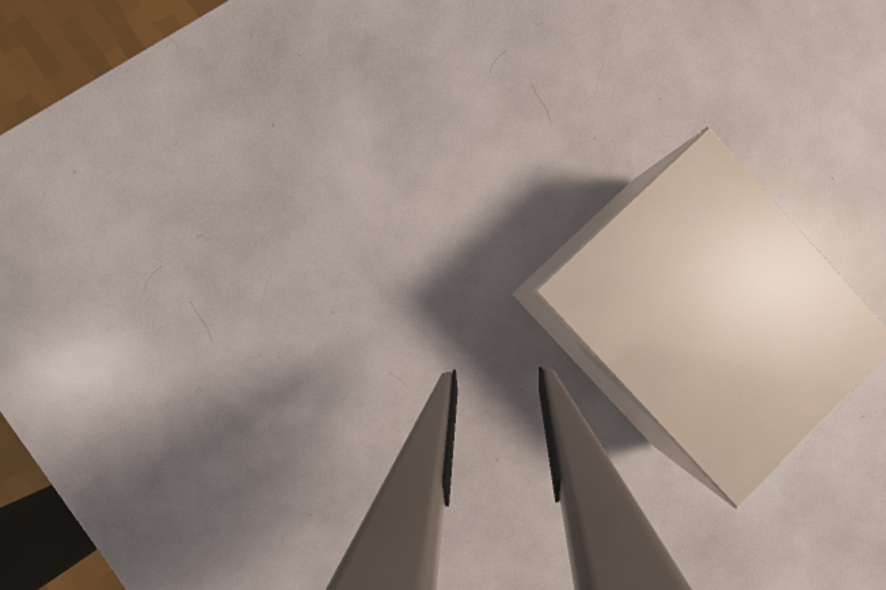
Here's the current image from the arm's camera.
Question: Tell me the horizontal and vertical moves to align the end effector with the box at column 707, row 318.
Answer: right by 67 mm, up by 1 mm

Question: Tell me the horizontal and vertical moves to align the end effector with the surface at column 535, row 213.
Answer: right by 19 mm, up by 8 mm

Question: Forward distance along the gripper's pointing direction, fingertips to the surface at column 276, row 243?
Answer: around 92 mm

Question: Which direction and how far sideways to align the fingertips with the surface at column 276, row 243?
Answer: left by 94 mm

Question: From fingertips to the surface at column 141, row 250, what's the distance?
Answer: around 173 mm

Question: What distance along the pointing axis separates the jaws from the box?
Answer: around 27 mm

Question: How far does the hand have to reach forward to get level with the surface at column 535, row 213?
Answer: around 104 mm

